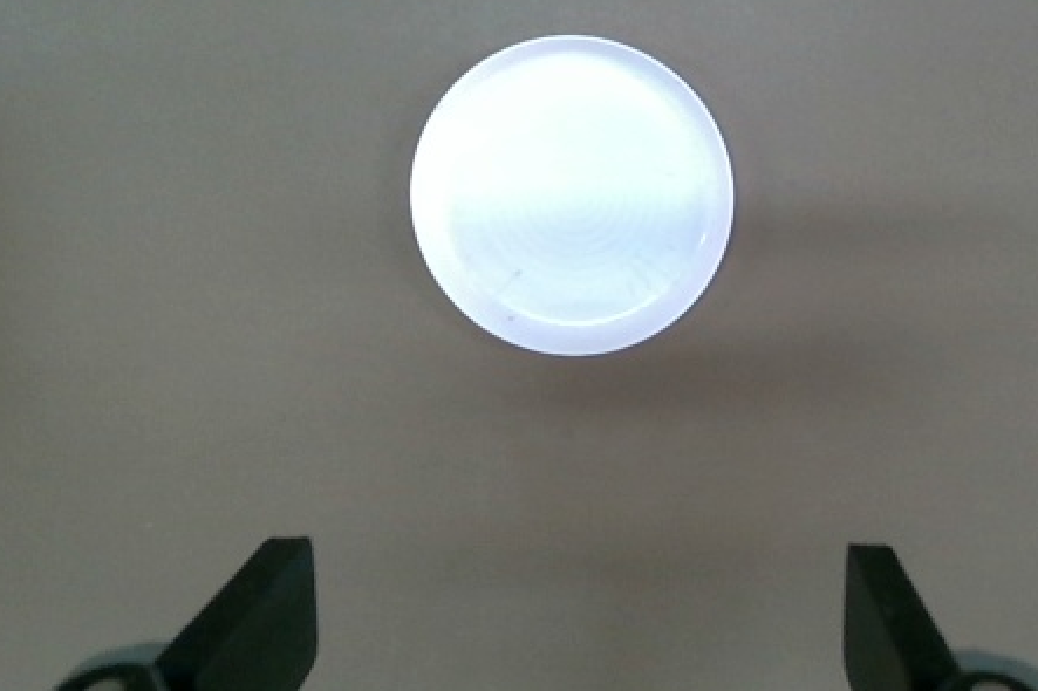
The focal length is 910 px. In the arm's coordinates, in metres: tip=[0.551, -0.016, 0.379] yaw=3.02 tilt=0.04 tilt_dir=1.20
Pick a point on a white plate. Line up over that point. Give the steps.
White plate: at (575, 197)
Going straight down, the gripper lands at: (629, 240)
Error right in the picture ≈ -0.031 m
Error up in the picture ≈ 0.025 m
Picture right, in the arm's axes = (cos(yaw), sin(yaw)) = (cos(3.02), sin(3.02)) = (-0.993, 0.121)
Picture up, in the arm's axes = (-sin(yaw), cos(yaw)) = (-0.121, -0.993)
Move = error right × picture right + error up × picture up = -0.031 × (-0.993, 0.121) + 0.025 × (-0.121, -0.993) = (0.028, -0.029) m
Target = tip + move = (0.551, -0.016) + (0.028, -0.029) = (0.579, -0.045) m
Length of the move = √(0.028² + (-0.029)²) = 0.040 m
Lined up before the move (within 0.02 m)? 0.040 ≥ 0.02, so no
